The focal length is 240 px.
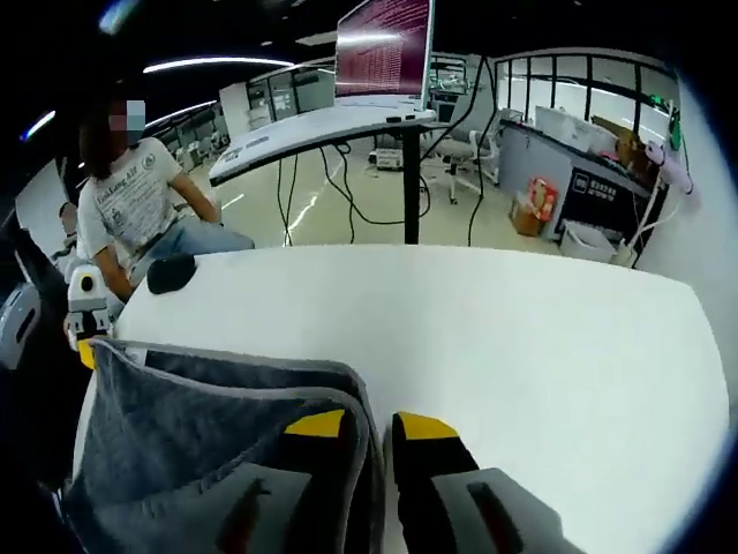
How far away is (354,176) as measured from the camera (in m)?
2.279

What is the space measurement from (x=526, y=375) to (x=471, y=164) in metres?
2.516

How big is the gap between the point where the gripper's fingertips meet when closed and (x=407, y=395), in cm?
3.1

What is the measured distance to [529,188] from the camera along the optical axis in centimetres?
137.1

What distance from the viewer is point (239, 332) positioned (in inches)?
7.79

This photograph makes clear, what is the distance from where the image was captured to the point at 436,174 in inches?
86.88

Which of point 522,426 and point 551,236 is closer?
point 522,426

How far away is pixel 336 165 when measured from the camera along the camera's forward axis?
2.583 metres

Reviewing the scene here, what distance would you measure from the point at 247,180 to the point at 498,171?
3081 mm

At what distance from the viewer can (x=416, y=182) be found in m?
0.467

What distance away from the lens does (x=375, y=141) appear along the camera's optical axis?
8.390ft

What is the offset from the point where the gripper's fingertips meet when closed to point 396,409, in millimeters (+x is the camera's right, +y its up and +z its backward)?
(5, -18, -20)

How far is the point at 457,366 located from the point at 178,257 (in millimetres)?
351

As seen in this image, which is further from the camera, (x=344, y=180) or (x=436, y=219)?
(x=344, y=180)

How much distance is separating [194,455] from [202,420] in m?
0.030

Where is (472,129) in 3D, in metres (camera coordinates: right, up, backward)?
(0.792, 1.319, -1.457)

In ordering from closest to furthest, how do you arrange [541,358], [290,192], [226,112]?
1. [541,358]
2. [290,192]
3. [226,112]

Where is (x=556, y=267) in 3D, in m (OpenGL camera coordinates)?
(0.218, 0.036, -0.225)

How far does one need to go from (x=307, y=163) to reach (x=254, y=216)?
139.4cm

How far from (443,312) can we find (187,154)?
6610 millimetres

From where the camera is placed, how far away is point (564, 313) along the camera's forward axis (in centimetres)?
18.2

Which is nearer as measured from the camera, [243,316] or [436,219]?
[243,316]

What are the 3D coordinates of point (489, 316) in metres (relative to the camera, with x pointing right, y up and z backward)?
(0.100, -0.016, -0.190)

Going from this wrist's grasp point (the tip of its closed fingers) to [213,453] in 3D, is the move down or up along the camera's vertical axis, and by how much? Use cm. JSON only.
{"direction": "down", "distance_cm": 5.3}

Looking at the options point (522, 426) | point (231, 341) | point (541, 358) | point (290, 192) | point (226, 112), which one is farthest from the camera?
point (226, 112)

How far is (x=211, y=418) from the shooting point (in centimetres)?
13.4

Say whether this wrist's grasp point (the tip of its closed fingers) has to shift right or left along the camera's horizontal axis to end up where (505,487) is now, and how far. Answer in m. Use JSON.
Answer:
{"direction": "right", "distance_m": 0.027}
